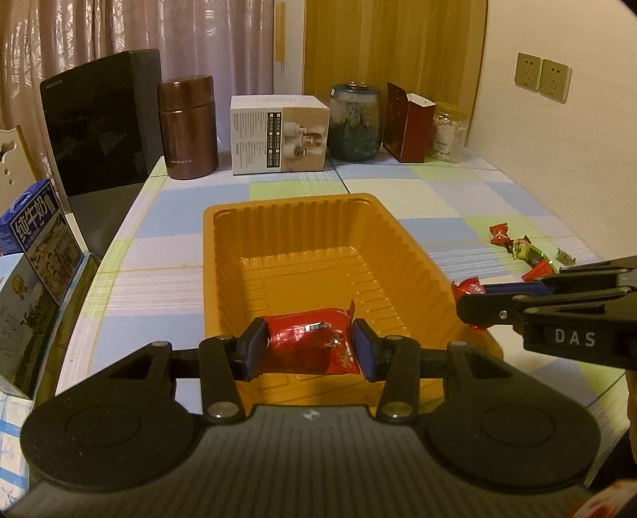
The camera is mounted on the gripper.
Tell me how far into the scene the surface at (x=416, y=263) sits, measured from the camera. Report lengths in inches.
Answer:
~11.3 inches
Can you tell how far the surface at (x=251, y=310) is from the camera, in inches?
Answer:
~11.9 inches
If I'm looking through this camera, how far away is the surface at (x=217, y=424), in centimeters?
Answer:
~5.5 centimeters
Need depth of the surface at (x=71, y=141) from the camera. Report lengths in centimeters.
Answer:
~59.2 centimeters
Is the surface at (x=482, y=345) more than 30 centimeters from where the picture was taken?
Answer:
Nope
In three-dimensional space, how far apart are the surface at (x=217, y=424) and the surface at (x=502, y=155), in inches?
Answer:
~33.8 inches
